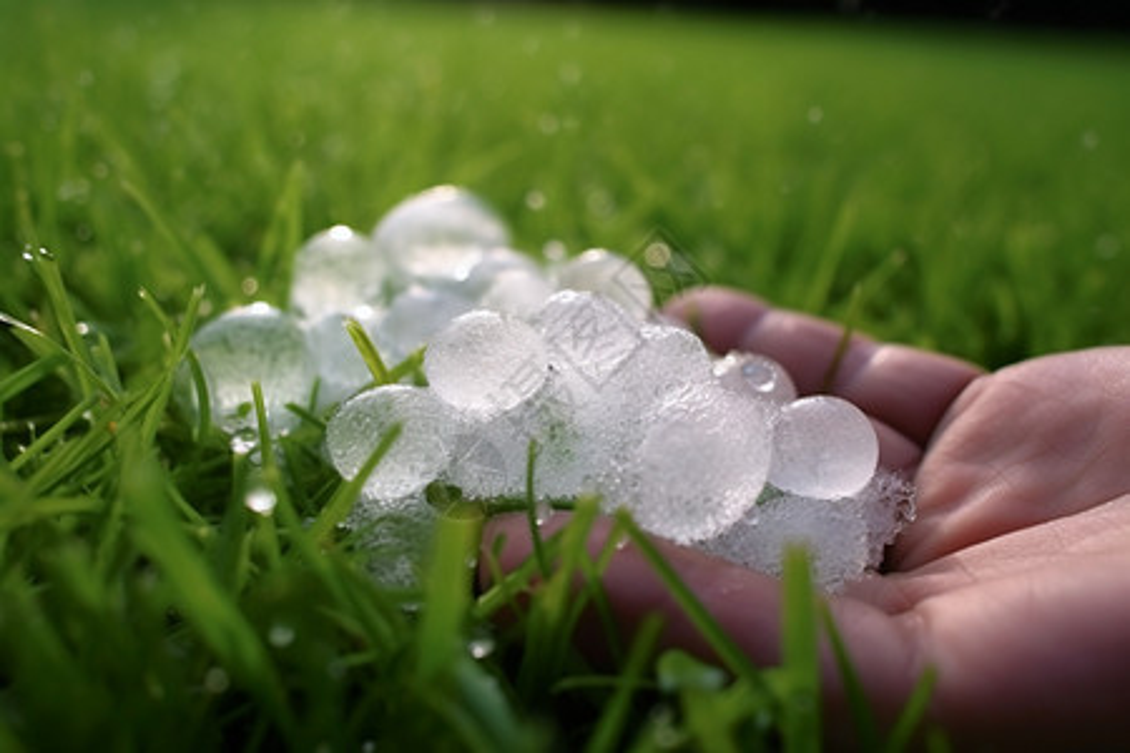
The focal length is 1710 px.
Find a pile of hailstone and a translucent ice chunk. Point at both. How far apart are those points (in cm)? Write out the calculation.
Pile of hailstone: pixel (546, 397), depth ≈ 37.0 cm
Translucent ice chunk: pixel (819, 530), depth ≈ 36.0 cm
Difference across the image ≈ 6.4 cm
Depth difference = 37.0 - 36.0 = 1.0 cm
Straight-line distance = sqrt(difference across the image^2 + depth difference^2) = sqrt(6.4^2 + 1.0^2) = 6.5 cm
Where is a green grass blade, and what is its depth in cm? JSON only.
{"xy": [694, 608], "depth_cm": 30.8}
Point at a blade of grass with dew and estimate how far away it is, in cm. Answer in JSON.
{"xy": [197, 581], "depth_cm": 28.8}
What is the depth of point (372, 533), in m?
0.350
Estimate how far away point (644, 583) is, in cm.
32.5
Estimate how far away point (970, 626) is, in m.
0.319
